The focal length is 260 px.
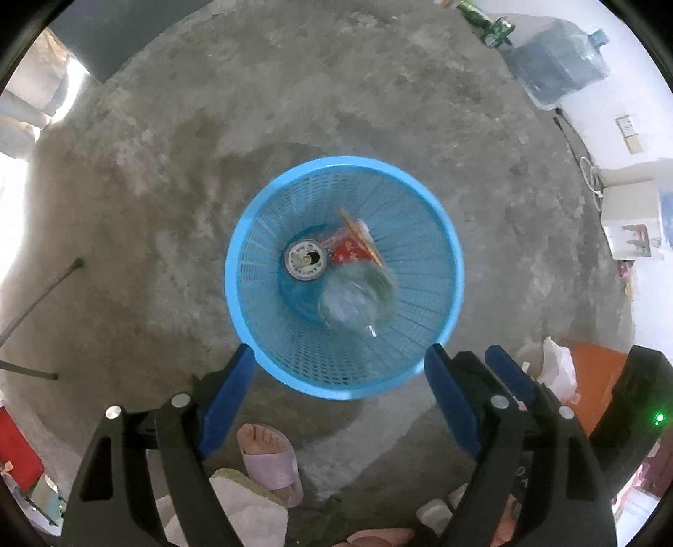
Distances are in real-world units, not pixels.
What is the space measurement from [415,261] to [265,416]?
399 millimetres

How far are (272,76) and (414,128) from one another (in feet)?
1.04

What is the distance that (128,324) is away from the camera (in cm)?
38.0

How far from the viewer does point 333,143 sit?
429 millimetres

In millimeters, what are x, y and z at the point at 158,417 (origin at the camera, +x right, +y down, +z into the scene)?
(-62, 47, 65)

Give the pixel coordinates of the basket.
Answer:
(253, 236)

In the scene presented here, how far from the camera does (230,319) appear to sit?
0.42 metres

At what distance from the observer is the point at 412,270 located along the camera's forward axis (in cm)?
29.7

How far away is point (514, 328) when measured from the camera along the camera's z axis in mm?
540

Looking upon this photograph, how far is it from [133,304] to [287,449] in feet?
1.37

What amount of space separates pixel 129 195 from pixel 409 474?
91.4 centimetres

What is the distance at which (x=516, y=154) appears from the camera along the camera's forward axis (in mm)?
515

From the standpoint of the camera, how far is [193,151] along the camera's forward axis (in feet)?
1.26

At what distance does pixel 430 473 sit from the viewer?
537 mm

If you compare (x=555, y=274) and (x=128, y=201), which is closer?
(x=128, y=201)

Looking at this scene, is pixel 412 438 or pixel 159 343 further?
pixel 412 438

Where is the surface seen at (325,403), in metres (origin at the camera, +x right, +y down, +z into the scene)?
(-0.021, 0.237, 0.465)

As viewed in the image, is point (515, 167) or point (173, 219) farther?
point (515, 167)
